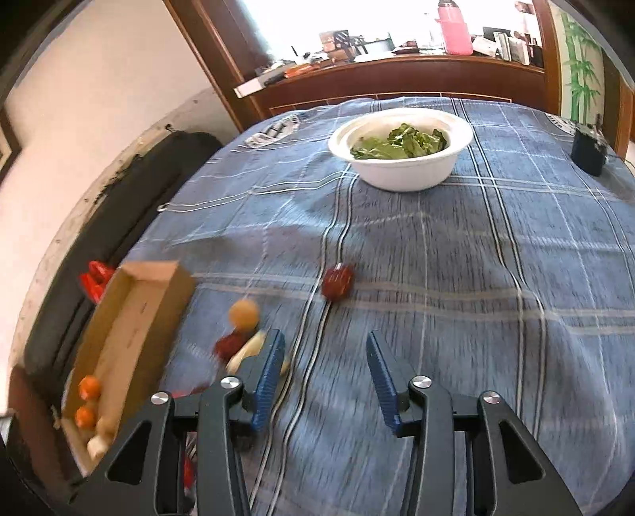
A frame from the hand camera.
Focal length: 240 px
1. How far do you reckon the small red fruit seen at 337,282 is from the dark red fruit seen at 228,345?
Somewhere around 0.097 metres.
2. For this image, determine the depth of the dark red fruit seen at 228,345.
It's roughly 0.173 metres from the lens.
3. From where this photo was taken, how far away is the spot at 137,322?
The spot at 137,322 sits about 0.255 metres away.
